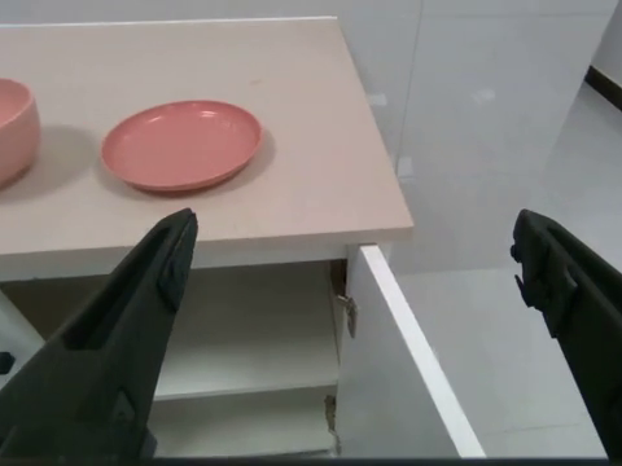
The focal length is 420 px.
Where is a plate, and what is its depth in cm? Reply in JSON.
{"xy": [180, 143], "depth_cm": 47.6}
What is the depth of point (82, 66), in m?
0.632
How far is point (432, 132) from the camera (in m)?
1.028
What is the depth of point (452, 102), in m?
0.972
